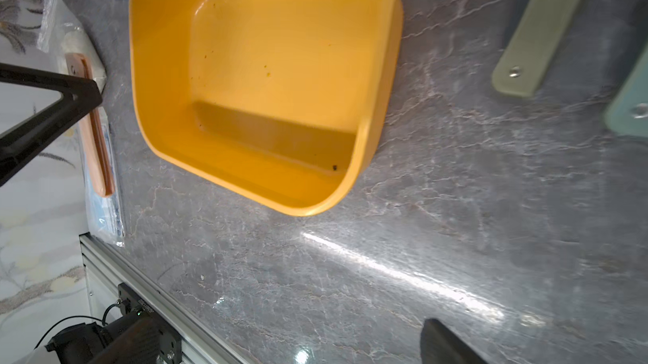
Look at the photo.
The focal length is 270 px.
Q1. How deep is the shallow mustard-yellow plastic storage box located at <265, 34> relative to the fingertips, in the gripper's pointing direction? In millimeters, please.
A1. 206 millimeters

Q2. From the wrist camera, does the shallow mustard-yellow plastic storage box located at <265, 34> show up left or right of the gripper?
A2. left

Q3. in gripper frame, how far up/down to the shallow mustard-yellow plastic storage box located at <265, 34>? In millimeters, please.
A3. 91 millimeters up

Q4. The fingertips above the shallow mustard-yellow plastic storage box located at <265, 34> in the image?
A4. no

